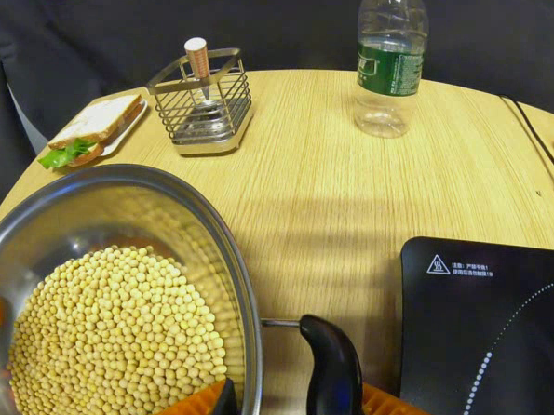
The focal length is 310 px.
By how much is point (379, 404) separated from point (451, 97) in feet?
1.523

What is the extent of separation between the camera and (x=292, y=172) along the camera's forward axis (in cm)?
27.8

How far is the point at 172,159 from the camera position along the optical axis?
0.320m

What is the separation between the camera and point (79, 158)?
0.324 m

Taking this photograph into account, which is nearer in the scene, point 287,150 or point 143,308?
point 143,308

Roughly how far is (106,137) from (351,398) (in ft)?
1.313

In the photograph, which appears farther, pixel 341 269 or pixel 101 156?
pixel 101 156

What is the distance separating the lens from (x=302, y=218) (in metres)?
0.238

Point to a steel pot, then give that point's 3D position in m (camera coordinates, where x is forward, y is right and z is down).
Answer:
(96, 194), at (0.193, -0.133, -0.016)

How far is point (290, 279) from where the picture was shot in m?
0.201

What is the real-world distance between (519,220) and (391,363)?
0.196 metres

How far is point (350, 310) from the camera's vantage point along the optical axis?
7.07 inches

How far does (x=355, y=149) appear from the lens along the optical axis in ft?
0.963

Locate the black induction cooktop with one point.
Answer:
(524, 334)

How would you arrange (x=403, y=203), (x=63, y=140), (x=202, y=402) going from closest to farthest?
1. (x=202, y=402)
2. (x=403, y=203)
3. (x=63, y=140)

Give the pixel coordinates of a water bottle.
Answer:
(389,46)

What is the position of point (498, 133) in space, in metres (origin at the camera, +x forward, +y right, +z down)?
(0.308, 0.290, -0.129)

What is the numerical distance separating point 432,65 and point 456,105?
122 millimetres

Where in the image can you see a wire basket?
(203, 101)

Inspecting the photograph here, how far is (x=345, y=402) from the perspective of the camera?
0.292 ft

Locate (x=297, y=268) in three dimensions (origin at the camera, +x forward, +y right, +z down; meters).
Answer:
(0.207, 0.015, 0.049)
